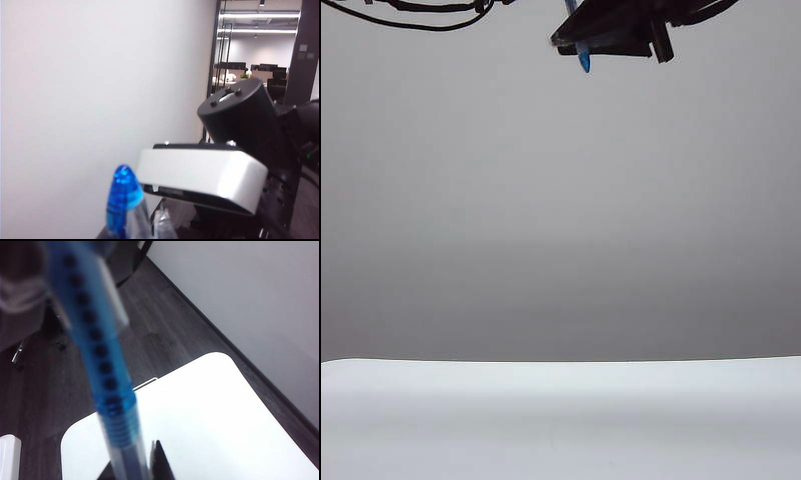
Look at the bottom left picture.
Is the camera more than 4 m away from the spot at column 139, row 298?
no

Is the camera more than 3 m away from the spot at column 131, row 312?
no

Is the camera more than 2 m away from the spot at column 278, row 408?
no

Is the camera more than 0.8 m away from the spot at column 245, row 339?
yes

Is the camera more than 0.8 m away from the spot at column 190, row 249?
yes

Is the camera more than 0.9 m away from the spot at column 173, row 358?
yes

